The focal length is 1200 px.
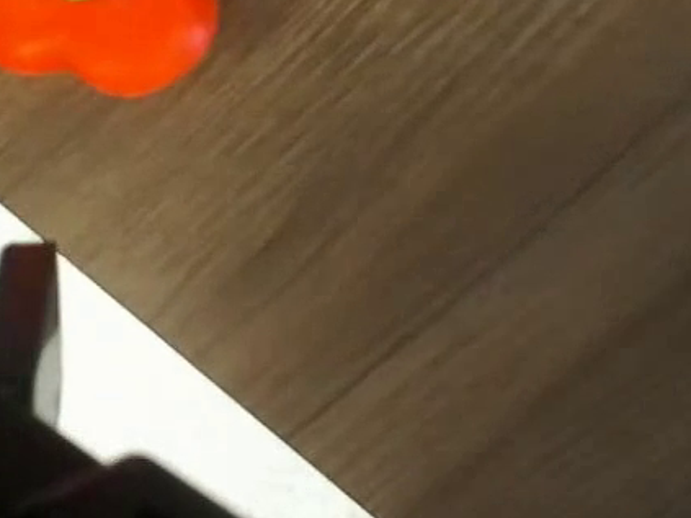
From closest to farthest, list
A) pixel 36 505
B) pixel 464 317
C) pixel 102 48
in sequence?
pixel 36 505 < pixel 102 48 < pixel 464 317

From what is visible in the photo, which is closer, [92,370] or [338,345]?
[338,345]

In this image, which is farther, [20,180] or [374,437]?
[374,437]

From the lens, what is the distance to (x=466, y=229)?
0.897 feet

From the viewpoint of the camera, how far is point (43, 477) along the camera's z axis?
0.098 metres

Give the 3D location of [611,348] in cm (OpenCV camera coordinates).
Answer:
(5.9, 2.0, 28.6)

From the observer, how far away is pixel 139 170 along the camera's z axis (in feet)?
0.874

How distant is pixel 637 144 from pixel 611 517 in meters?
0.096

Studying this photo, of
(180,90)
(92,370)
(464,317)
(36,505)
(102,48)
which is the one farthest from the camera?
(92,370)

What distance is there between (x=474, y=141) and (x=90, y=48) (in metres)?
0.092

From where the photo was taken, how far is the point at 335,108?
261 mm

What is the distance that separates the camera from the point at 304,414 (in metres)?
0.294

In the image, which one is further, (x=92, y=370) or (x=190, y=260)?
(x=92, y=370)

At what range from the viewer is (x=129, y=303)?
28.1cm

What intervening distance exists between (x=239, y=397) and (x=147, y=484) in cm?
19.8

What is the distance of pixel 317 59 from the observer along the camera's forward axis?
0.256m

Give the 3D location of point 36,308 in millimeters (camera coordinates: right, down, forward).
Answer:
(-34, 6, 131)

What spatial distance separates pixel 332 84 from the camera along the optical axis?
258mm

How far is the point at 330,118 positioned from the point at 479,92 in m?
0.032

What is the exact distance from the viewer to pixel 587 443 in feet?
0.976

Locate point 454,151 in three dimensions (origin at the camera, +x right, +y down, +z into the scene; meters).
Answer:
(0.023, -0.024, 0.265)

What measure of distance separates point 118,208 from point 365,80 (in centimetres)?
6.3

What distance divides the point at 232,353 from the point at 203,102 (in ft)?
0.207
